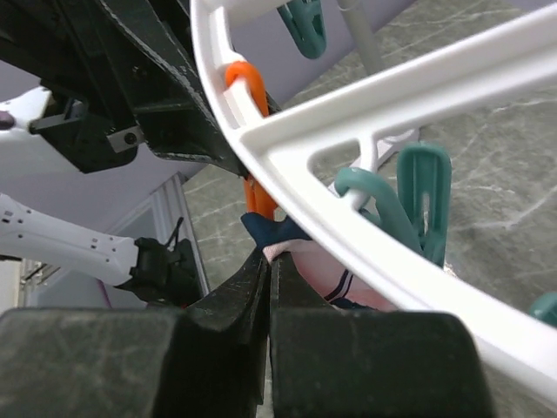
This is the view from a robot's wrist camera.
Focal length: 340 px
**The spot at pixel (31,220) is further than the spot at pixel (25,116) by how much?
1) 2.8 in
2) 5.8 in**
2

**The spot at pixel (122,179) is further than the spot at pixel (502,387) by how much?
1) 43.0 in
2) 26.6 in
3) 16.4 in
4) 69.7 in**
3

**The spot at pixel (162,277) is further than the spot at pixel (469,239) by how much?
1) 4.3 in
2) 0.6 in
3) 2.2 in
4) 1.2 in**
1

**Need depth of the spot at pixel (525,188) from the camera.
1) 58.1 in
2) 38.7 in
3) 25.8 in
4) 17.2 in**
4

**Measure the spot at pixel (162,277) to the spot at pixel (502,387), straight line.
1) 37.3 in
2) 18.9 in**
2

